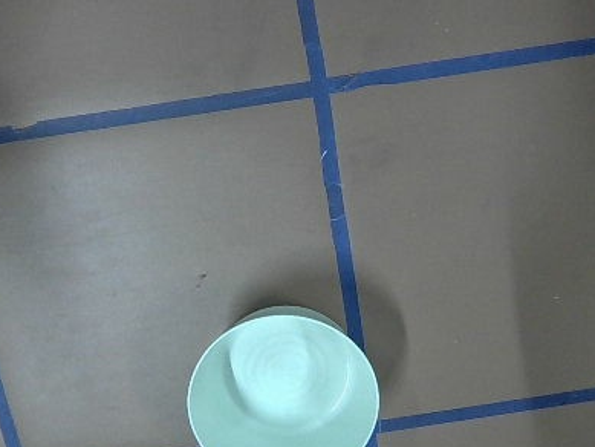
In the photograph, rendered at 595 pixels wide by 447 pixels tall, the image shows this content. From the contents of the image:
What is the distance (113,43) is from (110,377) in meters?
0.222

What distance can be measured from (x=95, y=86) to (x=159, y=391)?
0.209 metres

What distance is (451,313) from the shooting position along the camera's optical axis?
1.570 ft

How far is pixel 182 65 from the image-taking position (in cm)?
43.9

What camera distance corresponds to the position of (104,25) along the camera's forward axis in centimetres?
43.4

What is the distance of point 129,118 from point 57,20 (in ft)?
0.229

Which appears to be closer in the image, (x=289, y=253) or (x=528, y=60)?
(x=528, y=60)

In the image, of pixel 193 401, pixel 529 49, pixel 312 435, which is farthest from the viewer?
pixel 312 435

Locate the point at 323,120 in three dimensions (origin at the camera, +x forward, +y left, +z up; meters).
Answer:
(0.446, -0.016, 0.065)

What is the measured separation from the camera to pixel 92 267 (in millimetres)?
476

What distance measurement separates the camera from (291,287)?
0.476 metres

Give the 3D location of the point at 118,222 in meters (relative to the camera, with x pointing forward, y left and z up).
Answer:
(0.467, 0.115, 0.001)

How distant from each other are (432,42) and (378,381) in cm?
23.2

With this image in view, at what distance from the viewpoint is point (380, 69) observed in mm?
436

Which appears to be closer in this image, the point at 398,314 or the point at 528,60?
the point at 528,60

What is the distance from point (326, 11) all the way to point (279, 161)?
9.6 centimetres

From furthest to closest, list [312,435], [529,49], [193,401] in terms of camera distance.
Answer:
1. [312,435]
2. [193,401]
3. [529,49]

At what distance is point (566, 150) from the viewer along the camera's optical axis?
44.7cm

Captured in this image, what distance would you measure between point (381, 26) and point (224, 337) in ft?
0.725

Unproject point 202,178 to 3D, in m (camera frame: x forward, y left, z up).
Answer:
(0.458, 0.060, 0.029)

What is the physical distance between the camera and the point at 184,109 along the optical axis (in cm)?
44.6

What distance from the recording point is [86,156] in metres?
0.456

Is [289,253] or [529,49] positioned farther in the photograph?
[289,253]
